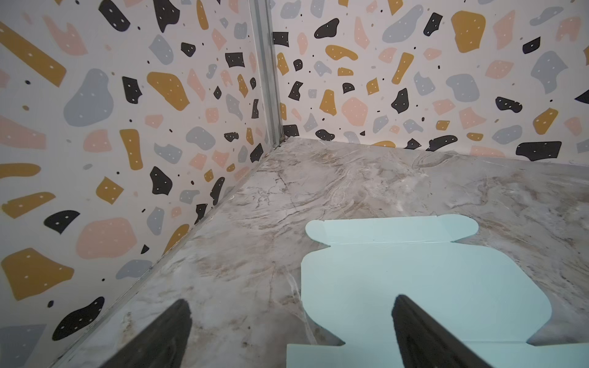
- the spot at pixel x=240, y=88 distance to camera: 43.2 centimeters
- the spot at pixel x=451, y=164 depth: 37.0 centimeters
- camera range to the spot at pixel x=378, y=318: 19.1 centimeters
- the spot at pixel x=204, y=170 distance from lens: 38.4 centimeters
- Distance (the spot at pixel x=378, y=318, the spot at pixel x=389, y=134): 38.7 centimeters
